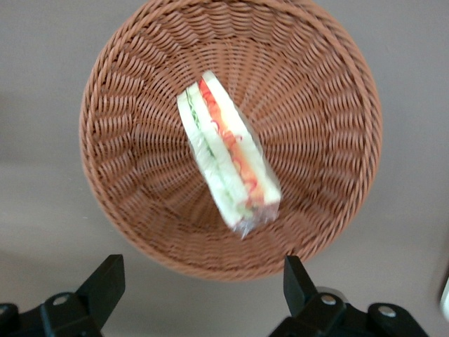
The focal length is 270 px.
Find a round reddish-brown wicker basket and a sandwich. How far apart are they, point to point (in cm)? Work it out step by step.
Round reddish-brown wicker basket: at (133, 105), depth ≈ 29.4 cm
Sandwich: at (228, 160), depth ≈ 21.7 cm
Offset in the image plane ≈ 12.0 cm
Depth offset = 29.4 - 21.7 = 7.7 cm
Straight-line distance = sqrt(offset in the image plane^2 + depth offset^2) = sqrt(12.0^2 + 7.7^2) = 14.3 cm
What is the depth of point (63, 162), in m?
0.325
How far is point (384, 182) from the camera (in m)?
0.325
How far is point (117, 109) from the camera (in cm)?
27.9
